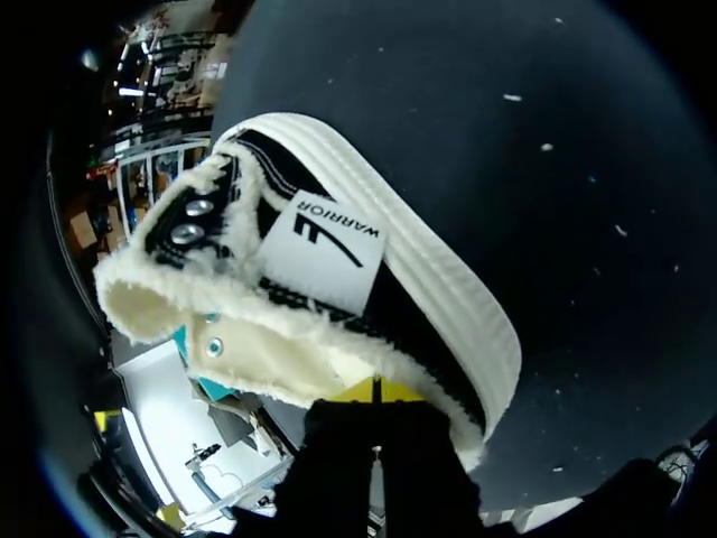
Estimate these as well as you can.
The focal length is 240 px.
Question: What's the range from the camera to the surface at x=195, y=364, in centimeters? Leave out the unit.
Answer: 9.1

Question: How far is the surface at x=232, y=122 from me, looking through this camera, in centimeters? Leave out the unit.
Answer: 20.7

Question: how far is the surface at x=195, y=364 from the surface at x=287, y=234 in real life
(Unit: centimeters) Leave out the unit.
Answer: 9.1

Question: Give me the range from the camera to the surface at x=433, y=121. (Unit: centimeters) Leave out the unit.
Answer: 7.8

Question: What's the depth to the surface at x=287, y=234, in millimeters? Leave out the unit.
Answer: 64

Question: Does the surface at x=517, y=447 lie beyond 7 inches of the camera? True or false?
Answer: false

